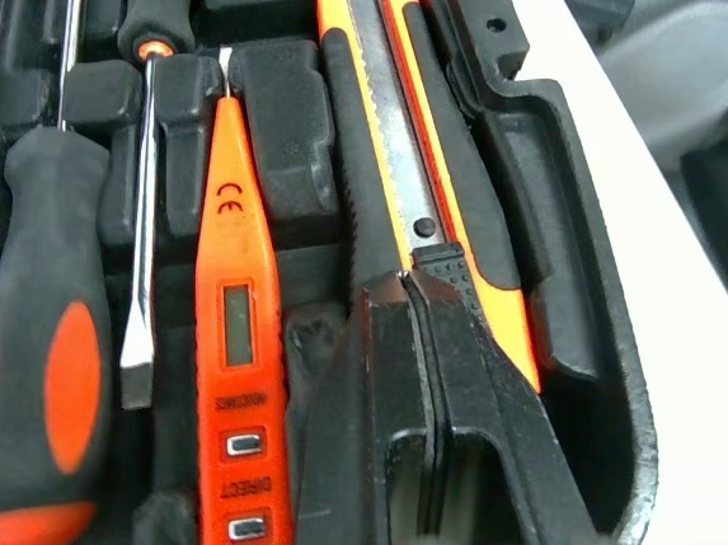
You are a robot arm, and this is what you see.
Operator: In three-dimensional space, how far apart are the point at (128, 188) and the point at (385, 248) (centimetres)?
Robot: 6.2 cm.
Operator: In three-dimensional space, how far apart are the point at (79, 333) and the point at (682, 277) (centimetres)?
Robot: 13.8 cm.
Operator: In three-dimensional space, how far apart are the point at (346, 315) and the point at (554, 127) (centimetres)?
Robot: 6.4 cm.
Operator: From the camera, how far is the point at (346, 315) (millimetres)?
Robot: 107 mm.
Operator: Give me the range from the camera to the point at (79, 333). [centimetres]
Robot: 10.0 cm.
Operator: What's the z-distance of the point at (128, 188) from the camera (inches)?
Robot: 4.6 in.
